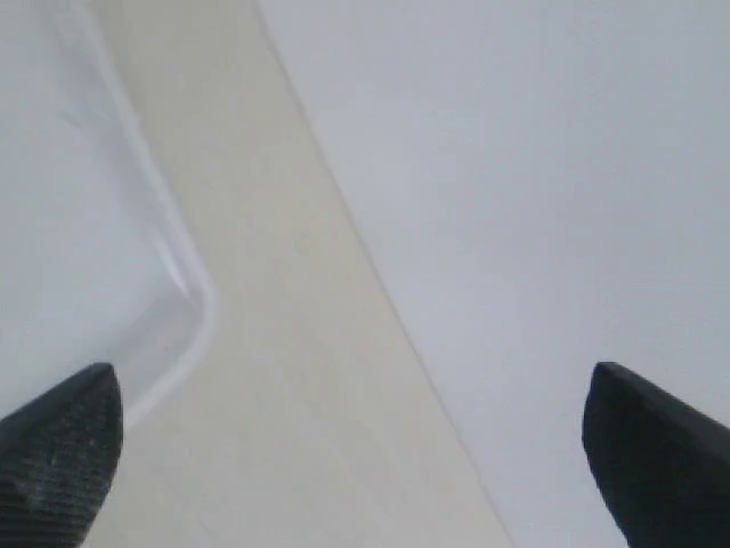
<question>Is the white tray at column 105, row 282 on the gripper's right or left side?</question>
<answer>left</answer>
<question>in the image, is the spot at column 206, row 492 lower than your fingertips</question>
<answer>yes</answer>
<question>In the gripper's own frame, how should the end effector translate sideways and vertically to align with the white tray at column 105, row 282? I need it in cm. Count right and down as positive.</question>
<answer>-10.3, 2.1</answer>
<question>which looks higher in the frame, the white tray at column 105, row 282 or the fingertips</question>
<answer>the white tray at column 105, row 282</answer>
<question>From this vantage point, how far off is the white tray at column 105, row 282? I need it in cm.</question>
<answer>23.1</answer>
